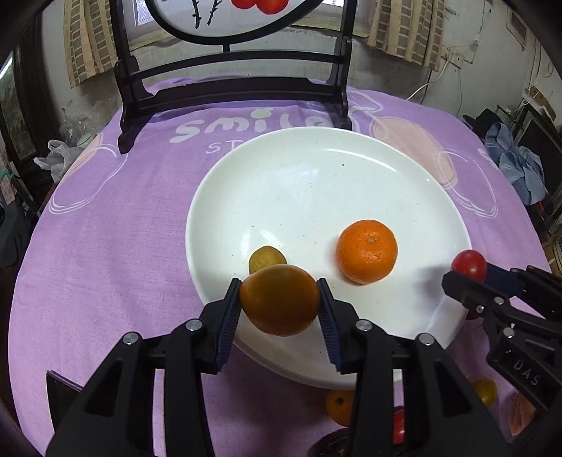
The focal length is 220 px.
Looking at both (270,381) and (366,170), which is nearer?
(270,381)

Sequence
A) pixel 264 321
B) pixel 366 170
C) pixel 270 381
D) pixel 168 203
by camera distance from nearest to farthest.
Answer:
pixel 264 321 → pixel 270 381 → pixel 168 203 → pixel 366 170

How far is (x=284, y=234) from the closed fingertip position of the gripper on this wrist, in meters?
0.06

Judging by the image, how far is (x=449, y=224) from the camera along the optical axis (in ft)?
0.56

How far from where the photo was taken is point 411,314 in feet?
0.46

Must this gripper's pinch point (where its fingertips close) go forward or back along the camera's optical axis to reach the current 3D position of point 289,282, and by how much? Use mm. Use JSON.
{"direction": "back", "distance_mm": 33}

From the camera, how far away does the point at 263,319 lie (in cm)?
9.4

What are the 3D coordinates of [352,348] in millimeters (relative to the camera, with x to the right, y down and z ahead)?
(27, 43, 68)

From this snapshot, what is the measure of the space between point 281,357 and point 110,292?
0.15m

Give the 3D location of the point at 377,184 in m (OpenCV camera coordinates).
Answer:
(0.111, -0.052, 0.219)

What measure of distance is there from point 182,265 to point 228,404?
113mm

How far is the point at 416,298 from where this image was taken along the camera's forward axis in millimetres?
148

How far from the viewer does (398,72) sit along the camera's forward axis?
0.68m

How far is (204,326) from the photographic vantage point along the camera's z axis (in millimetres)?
76

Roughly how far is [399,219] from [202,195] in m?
0.19

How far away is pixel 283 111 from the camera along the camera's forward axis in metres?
0.30

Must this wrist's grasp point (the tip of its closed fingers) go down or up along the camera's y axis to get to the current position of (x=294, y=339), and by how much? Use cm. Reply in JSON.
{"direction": "down", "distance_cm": 3.6}

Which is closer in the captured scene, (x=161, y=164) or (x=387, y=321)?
(x=387, y=321)

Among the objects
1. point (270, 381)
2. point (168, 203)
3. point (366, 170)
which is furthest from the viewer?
point (366, 170)

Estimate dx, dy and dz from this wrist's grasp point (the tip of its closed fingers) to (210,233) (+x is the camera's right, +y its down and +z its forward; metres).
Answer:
(-0.052, -0.033, 0.032)

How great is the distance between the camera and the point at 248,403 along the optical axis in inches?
4.33

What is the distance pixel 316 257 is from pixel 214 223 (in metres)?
0.09

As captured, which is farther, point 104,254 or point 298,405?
point 104,254

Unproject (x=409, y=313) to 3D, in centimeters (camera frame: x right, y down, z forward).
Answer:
(10.5, 6.6, 14.1)

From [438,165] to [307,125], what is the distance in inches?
8.34

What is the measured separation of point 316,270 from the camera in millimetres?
163

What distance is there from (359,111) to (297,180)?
22.7 cm
